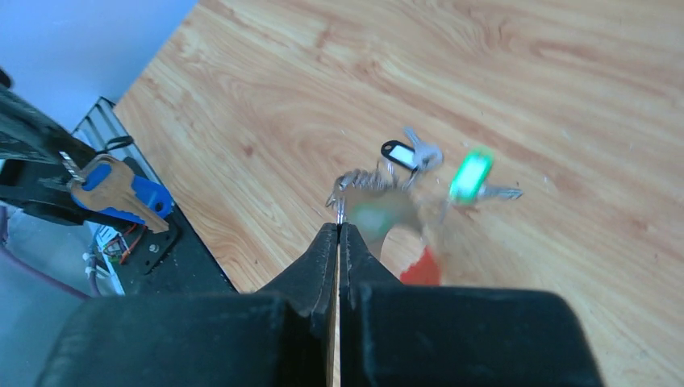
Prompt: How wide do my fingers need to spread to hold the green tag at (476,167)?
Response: 2.2 cm

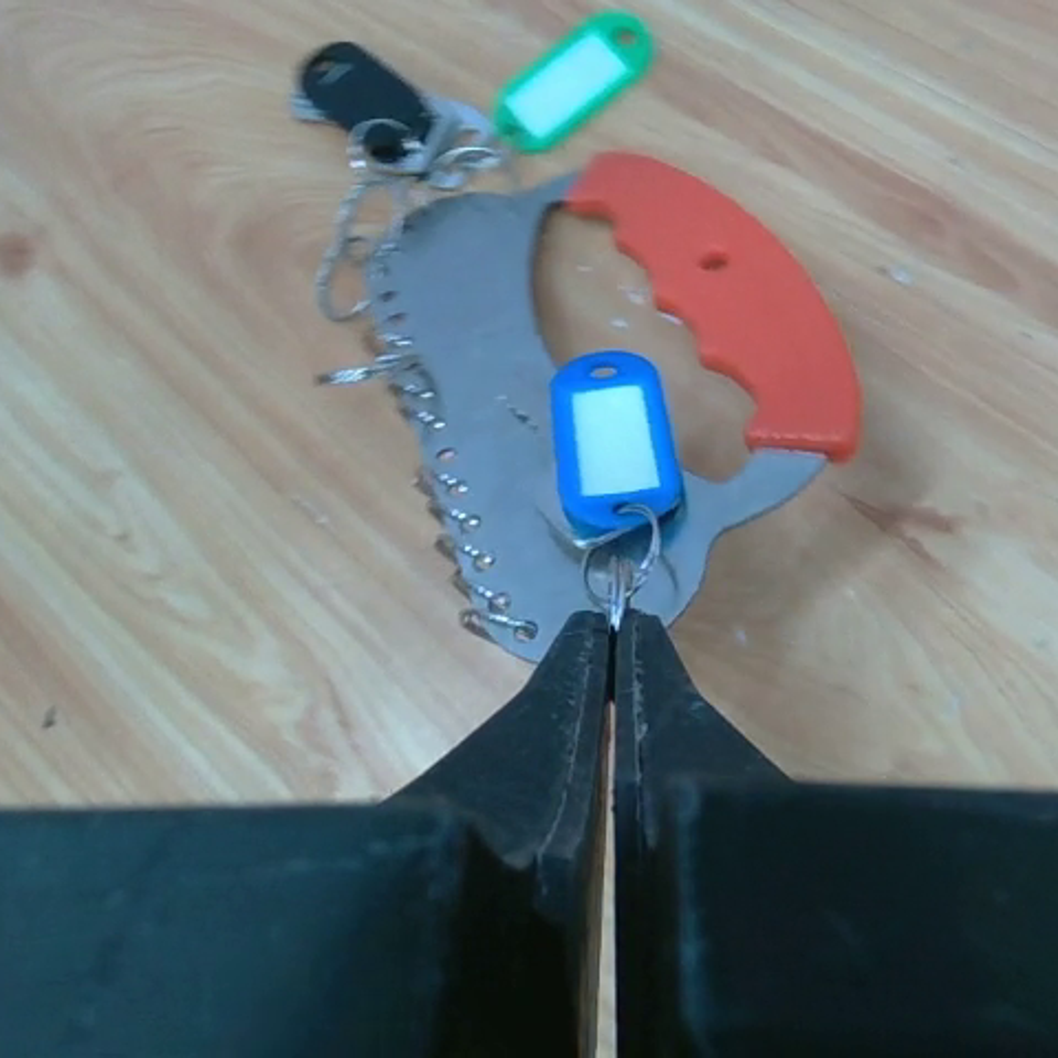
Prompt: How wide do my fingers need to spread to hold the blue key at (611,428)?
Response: 2.1 cm

